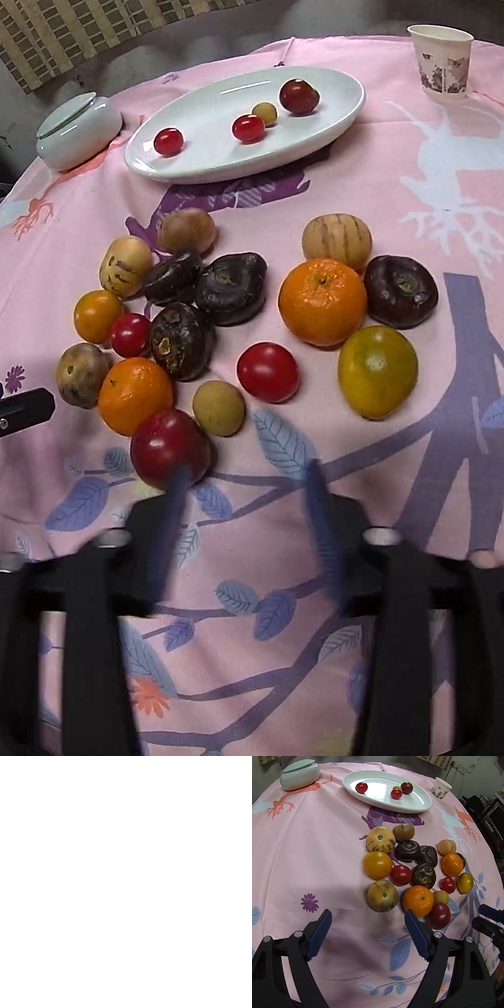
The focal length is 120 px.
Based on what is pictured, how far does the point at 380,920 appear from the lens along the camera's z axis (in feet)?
0.520

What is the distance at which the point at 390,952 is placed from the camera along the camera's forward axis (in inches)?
5.65

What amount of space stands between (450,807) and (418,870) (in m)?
0.404

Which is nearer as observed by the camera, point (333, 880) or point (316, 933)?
point (316, 933)

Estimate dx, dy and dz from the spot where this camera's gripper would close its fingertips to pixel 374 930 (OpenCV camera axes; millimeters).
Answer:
(8, 34, 21)

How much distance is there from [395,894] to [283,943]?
5.20 inches

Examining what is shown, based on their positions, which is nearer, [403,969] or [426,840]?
[403,969]

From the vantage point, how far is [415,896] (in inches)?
5.93

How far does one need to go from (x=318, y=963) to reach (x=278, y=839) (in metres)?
0.221

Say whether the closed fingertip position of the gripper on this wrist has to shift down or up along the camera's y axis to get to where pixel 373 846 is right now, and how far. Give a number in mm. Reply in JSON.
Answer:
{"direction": "up", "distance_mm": 84}

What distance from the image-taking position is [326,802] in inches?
8.20

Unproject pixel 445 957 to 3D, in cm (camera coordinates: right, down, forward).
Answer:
(4.2, 4.5, 5.3)

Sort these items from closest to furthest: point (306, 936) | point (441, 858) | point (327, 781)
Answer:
1. point (306, 936)
2. point (441, 858)
3. point (327, 781)

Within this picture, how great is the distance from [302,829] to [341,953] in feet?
0.716

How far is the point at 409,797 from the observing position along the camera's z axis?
0.283 metres

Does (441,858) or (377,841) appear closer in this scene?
(377,841)

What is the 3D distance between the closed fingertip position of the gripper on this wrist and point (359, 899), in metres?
0.035

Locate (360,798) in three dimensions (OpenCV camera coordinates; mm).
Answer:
(-34, -178, 207)

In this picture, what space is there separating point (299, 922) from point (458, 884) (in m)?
0.286

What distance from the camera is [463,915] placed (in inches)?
7.64

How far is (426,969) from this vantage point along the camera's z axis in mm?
142

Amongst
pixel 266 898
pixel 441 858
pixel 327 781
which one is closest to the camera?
pixel 266 898

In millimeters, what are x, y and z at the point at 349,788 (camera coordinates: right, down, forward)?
(-59, -208, 197)

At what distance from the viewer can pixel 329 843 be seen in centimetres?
17.9

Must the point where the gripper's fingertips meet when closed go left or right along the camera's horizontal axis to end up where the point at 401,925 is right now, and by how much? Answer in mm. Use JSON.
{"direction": "right", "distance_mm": 46}

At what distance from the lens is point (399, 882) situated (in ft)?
0.558

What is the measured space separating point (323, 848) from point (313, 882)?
61 mm
